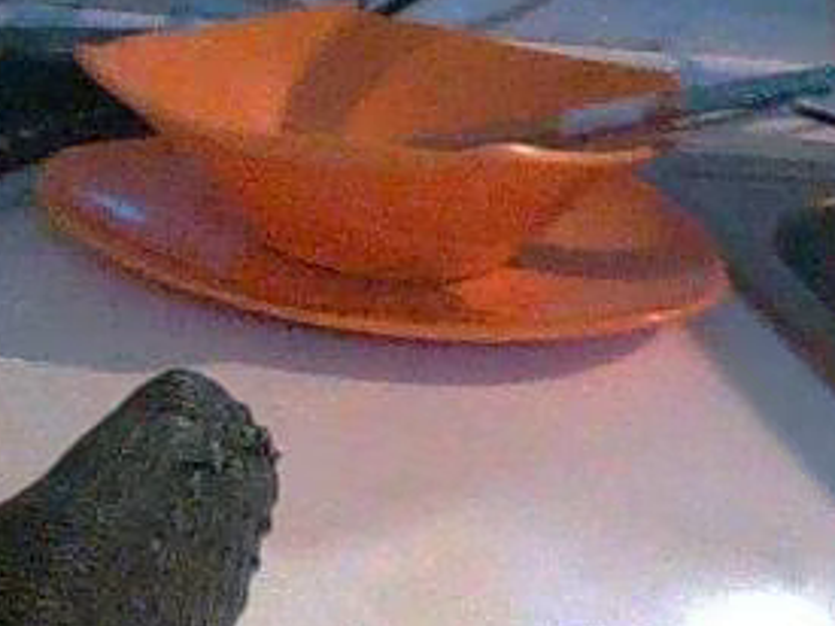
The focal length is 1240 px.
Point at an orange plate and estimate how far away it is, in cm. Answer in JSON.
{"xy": [627, 262], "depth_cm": 44.8}
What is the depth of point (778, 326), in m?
0.44
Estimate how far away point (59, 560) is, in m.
0.07
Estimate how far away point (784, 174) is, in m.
0.60
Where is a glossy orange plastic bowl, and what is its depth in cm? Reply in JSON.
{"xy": [302, 107], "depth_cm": 47.0}
